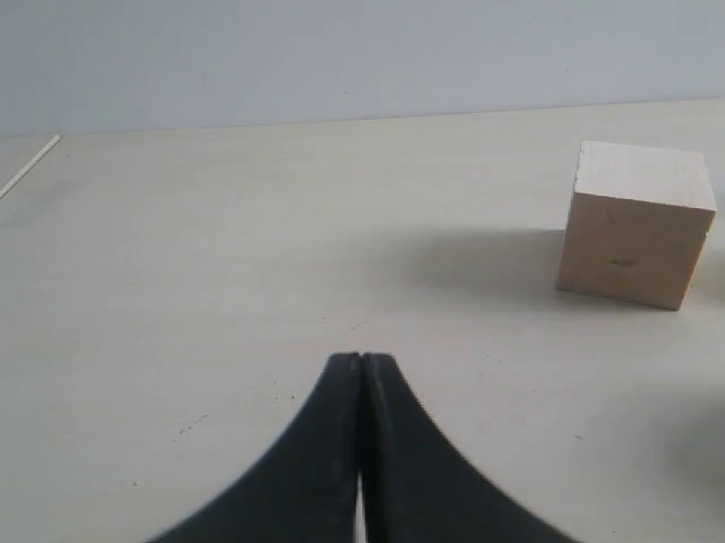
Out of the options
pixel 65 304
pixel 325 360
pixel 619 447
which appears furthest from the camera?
pixel 65 304

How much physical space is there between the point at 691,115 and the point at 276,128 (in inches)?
17.37

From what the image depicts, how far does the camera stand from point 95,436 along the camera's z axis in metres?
0.312

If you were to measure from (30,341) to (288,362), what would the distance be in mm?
182

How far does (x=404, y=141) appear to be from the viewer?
1.908 feet

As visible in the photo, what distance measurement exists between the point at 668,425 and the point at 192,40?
0.558m

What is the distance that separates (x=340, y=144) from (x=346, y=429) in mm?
523

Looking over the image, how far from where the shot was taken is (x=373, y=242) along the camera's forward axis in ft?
1.432

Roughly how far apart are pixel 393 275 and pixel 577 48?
0.390 m

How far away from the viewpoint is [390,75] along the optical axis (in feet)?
2.085

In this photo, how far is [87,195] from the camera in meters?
0.540

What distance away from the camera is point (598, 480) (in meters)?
0.268

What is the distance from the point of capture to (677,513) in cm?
25.2

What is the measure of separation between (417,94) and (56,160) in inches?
15.99

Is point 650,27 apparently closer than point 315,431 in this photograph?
No

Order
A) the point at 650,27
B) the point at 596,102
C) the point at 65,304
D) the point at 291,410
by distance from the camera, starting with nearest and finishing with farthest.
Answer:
the point at 291,410, the point at 65,304, the point at 650,27, the point at 596,102

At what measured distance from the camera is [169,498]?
0.277 meters

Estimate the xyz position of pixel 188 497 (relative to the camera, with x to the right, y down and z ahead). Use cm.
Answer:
(-8.5, 12.4, 27.7)

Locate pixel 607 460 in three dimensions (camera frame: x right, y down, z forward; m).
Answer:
(0.121, 0.105, 0.275)

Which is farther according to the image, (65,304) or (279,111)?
(279,111)

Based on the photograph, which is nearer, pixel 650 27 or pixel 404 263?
pixel 404 263

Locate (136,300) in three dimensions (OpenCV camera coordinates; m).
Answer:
(-0.162, 0.039, 0.405)

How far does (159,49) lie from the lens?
60.7 cm
